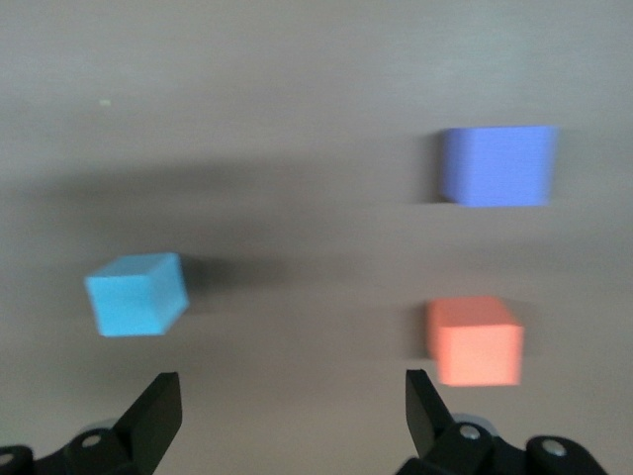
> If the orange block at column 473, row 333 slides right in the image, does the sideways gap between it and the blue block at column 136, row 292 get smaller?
No
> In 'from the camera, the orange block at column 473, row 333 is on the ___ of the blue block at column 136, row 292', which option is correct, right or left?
Right
